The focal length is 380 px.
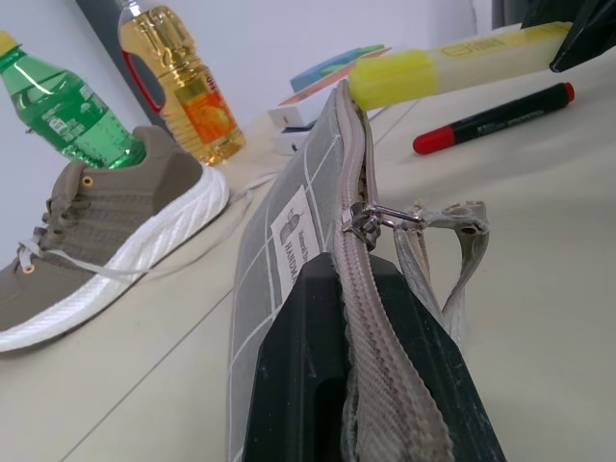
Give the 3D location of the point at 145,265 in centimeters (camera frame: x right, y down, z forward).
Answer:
(-14.7, 3.0, 35.0)

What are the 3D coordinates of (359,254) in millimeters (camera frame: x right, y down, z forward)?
(11, 4, 74)

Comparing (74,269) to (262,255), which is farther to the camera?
(74,269)

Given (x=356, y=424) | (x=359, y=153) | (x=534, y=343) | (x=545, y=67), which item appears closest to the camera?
(x=356, y=424)

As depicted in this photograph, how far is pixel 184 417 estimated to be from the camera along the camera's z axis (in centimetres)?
18.9

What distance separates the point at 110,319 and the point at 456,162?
0.304m

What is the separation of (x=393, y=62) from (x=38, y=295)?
32.3cm

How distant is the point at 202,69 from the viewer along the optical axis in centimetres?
54.9

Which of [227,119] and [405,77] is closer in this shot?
[405,77]

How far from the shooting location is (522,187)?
0.735ft

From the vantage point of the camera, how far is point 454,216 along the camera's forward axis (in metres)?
0.088

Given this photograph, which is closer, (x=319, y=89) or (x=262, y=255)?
(x=262, y=255)

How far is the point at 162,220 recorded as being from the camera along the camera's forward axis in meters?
0.355

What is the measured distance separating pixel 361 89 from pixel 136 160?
0.264 meters

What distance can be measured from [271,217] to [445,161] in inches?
7.18

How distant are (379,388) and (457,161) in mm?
264

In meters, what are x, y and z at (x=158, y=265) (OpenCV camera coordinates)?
(-0.139, 0.031, 0.358)

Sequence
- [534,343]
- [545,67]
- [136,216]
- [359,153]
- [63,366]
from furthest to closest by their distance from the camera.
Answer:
[136,216] > [63,366] > [545,67] > [534,343] > [359,153]

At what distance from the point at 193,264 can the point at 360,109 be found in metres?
0.227

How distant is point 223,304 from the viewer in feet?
0.852

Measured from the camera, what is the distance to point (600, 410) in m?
0.116

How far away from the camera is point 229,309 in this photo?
0.253 m

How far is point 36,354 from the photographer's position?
1.030 ft
